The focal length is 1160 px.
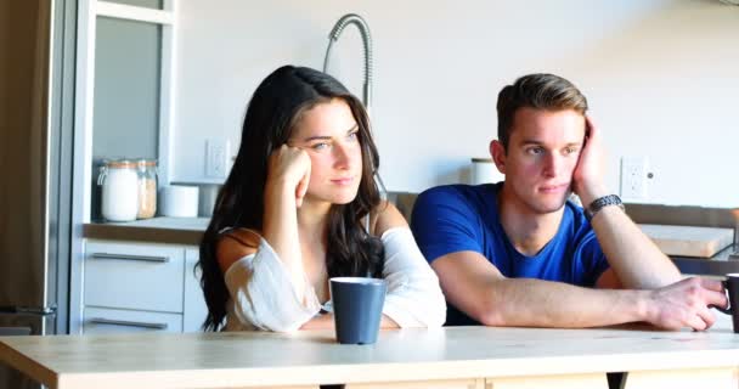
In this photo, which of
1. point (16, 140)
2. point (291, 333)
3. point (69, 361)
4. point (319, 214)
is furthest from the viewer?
point (16, 140)

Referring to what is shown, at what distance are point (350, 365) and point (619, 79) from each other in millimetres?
2336

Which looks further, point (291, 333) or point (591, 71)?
point (591, 71)

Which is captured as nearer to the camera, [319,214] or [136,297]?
[319,214]

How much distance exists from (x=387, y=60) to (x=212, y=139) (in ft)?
2.21

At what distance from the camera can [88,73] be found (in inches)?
140

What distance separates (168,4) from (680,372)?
277 centimetres

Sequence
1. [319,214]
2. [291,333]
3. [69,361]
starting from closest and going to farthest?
[69,361] < [291,333] < [319,214]

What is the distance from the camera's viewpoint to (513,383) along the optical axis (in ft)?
4.83

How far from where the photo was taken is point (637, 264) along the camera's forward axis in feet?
6.69

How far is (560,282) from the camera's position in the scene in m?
1.99

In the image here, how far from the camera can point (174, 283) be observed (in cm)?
341

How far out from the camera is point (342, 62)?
3.79m

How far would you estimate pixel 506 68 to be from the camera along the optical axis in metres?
3.63

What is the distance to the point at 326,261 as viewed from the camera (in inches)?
78.4

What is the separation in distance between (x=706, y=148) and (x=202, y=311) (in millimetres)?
1559

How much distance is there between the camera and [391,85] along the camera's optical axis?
376cm

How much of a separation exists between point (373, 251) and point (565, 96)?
0.46 metres

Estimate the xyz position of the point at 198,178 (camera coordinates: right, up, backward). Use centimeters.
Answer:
(-58, 6, -397)

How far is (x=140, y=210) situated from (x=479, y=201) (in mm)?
1795

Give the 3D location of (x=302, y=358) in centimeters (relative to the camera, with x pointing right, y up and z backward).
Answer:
(-8, -20, -142)

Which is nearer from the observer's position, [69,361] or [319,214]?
[69,361]

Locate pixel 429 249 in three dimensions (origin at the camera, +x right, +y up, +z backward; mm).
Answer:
(107, -98, -2062)
